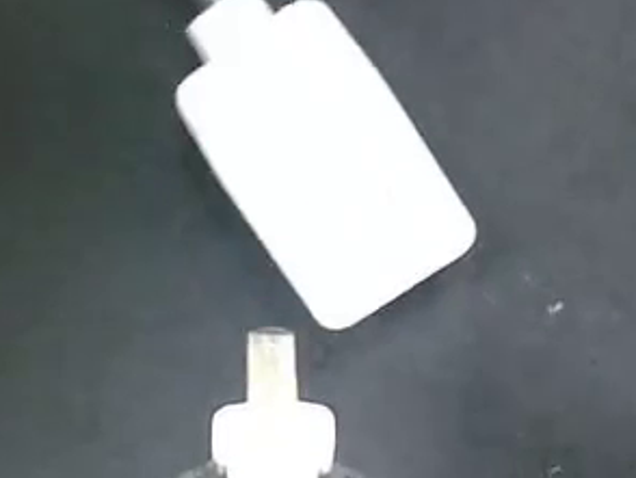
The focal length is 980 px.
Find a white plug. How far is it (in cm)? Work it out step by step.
Pixel: (308, 139)
Edge pixels: (216, 2), (407, 288)
Size in pixels = sqrt((407 - 216)**2 + (288 - 2)**2) = 344 px
Physical size ~ 6.0 cm
Depth = focal length * physical size / size in pixels = 980 * 6.0 / 344 = 17.1 cm
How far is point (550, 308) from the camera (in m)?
0.19
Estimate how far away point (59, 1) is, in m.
0.17
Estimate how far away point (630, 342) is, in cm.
19.3
